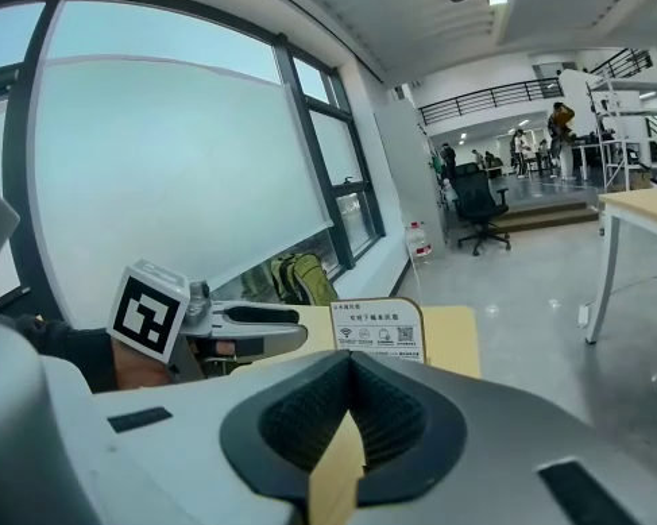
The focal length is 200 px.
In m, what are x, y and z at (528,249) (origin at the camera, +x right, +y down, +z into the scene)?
(2.026, -0.117, 1.497)

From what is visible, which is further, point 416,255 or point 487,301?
point 416,255

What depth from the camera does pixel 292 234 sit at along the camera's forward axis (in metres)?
1.35

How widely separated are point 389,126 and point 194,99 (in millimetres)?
1830

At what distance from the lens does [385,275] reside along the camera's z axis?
1.60m

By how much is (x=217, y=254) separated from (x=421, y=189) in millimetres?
1954

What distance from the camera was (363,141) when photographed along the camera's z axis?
2.04m

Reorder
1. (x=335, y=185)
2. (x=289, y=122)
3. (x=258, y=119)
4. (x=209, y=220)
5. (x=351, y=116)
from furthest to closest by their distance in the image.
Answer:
(x=351, y=116), (x=335, y=185), (x=289, y=122), (x=258, y=119), (x=209, y=220)

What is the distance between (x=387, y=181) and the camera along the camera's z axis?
6.812 ft

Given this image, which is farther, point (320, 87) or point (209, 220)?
point (320, 87)

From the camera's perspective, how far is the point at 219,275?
0.95 meters

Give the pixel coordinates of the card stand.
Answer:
[379, 329]

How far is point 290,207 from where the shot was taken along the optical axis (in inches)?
53.32

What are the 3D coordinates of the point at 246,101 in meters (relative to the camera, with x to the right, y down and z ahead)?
(-0.562, -1.025, 1.071)

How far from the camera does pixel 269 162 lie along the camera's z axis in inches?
48.19

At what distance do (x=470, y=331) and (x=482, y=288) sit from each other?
150.0 cm

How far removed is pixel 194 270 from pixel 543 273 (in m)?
2.35

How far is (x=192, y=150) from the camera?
85.0 cm
